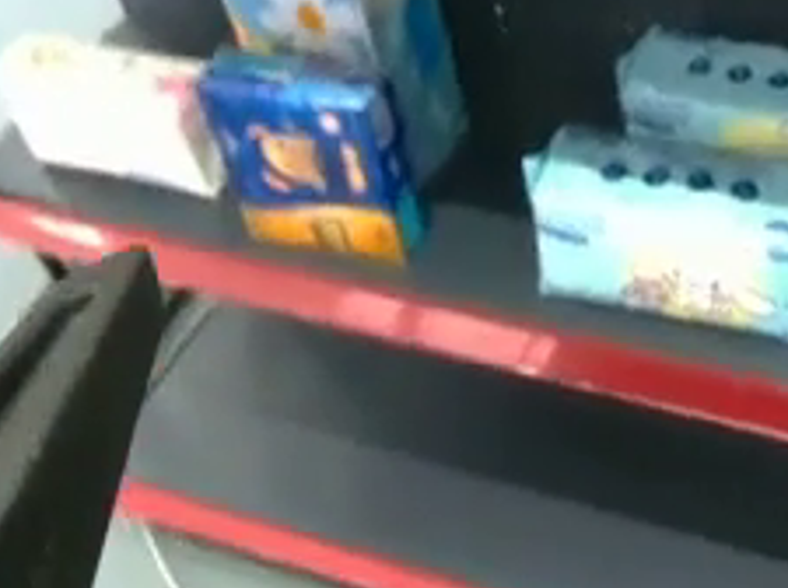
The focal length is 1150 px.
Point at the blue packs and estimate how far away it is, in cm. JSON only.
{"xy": [702, 218], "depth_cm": 75.6}
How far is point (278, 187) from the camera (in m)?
0.883
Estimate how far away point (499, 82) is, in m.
1.007
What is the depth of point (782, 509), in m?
1.128
